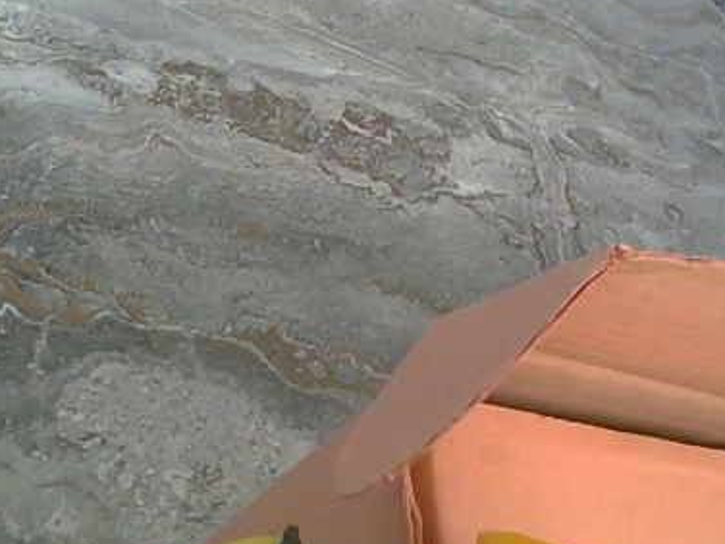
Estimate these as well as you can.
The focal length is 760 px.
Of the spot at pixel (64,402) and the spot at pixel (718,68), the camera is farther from the spot at pixel (718,68).
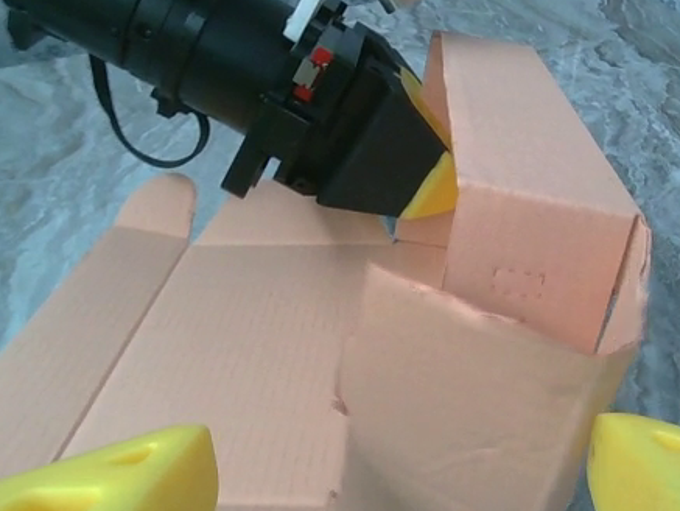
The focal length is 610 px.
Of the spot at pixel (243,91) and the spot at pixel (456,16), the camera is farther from the spot at pixel (456,16).
